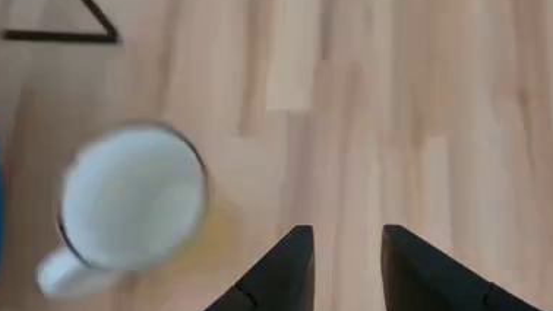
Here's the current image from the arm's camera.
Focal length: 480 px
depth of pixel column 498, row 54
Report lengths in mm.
About 431 mm.
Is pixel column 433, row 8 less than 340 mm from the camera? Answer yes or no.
No.
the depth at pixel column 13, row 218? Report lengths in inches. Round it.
About 17 in.
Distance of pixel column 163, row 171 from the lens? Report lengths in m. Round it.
About 0.32 m.
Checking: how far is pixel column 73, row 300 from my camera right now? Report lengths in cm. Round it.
About 40 cm.
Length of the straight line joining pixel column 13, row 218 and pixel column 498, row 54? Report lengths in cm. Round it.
About 47 cm.
